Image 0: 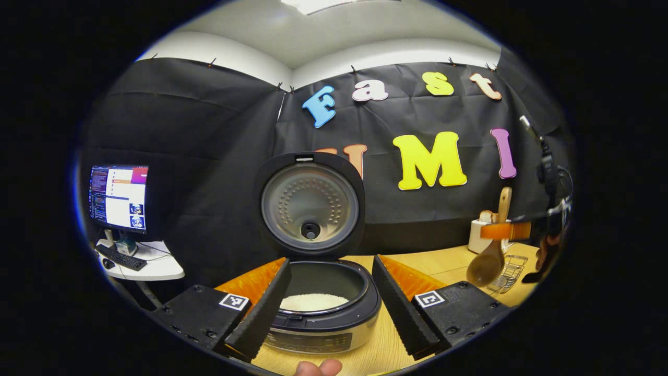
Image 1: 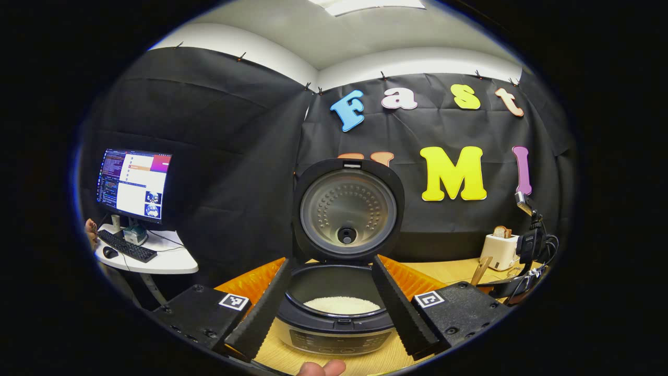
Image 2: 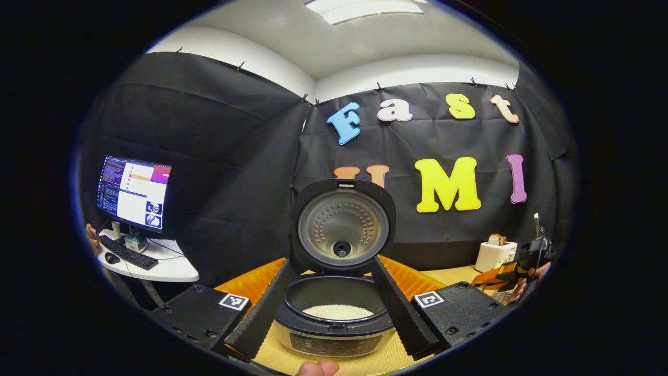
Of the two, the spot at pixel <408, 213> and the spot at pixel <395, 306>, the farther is the spot at pixel <408, 213>.
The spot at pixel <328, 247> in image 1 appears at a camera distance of 34.1 centimeters.
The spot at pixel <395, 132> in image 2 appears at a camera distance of 85.6 centimeters.
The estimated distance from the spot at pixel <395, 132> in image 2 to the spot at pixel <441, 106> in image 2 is 38.0 centimeters.
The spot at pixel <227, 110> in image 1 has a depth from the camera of 66.5 centimeters.
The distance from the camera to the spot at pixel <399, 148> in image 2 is 82.9 centimeters.
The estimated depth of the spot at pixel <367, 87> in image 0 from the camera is 83.3 centimeters.
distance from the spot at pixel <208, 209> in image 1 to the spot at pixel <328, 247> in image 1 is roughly 72.1 centimeters
